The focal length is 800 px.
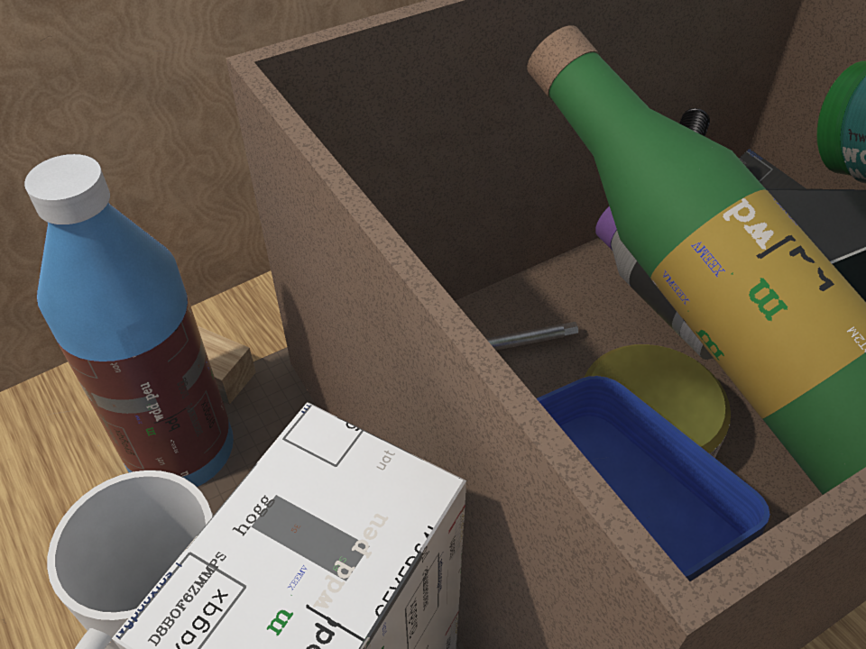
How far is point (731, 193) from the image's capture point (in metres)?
0.324

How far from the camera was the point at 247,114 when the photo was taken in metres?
0.367

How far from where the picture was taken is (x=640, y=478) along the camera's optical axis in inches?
16.25

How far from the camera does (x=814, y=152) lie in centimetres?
57.9

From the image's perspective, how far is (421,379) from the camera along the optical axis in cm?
29.4

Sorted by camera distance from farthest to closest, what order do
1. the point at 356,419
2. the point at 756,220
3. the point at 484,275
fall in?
the point at 484,275 > the point at 356,419 > the point at 756,220

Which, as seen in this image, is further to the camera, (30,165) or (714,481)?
(30,165)

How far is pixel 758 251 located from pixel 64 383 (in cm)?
42.1

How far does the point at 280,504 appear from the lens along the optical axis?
252 millimetres

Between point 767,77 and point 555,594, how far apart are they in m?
0.461

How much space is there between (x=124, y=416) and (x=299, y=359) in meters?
0.118

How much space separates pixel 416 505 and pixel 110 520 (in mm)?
184

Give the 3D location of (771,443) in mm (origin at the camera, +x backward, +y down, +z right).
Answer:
(-482, 72, 203)

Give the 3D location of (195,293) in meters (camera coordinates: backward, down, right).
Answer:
(-1.020, -0.039, -0.301)

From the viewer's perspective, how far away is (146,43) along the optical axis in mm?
780

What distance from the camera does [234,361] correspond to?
496 millimetres

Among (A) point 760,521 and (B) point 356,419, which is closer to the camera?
(A) point 760,521
